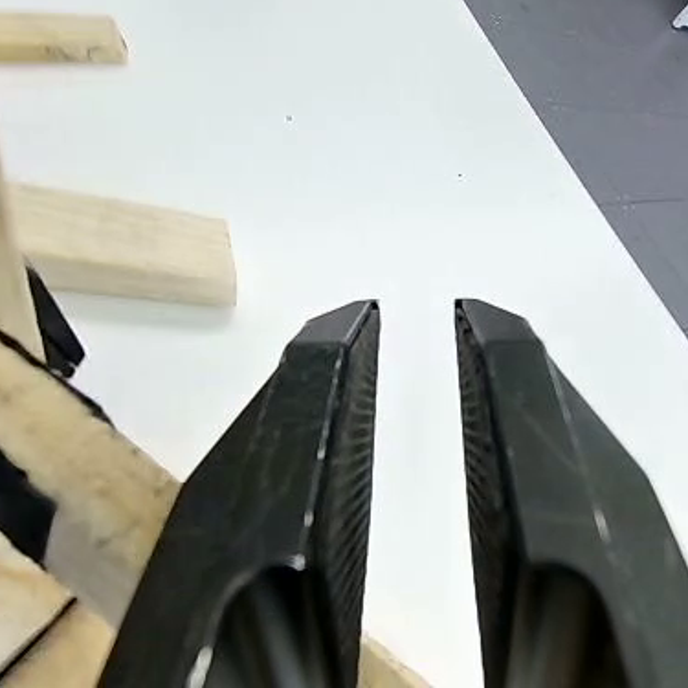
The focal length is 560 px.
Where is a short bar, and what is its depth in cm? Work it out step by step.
Position in the image: (46, 37)
Edges: (51, 62), (52, 12)
Size in the image = √((52 − 51)² + (62 − 12)²) = 50 px
True size ≈ 2.6 cm
Distance from the camera = focal length × true size / size in the image = 560 × 2.6 / 50 = 29.1 cm
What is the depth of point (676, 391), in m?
0.321
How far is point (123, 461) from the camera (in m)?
0.070
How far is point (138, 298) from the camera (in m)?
0.223
